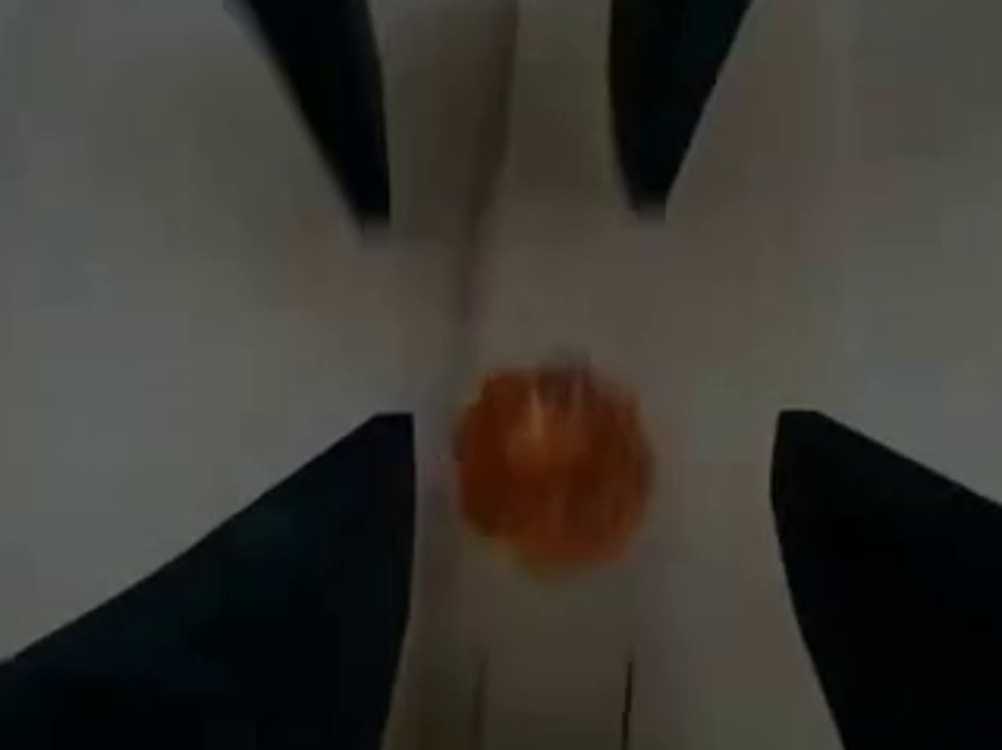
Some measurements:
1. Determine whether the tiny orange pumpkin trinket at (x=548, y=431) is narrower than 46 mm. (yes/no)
yes
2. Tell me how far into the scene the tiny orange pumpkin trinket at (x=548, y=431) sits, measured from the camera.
113 mm
